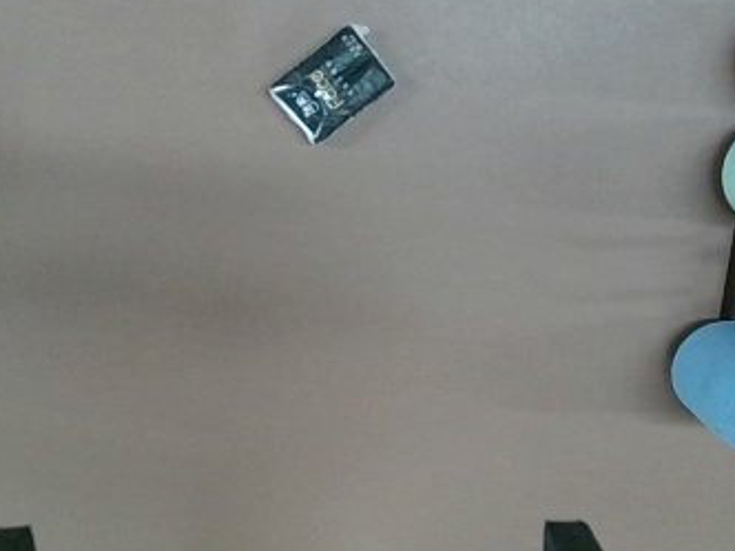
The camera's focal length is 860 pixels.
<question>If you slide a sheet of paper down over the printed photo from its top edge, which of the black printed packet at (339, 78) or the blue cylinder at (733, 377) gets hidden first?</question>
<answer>the black printed packet</answer>
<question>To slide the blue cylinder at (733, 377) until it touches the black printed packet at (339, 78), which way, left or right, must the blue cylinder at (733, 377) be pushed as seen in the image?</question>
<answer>left</answer>
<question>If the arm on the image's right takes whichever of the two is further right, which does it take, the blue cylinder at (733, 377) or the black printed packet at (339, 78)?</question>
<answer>the blue cylinder</answer>
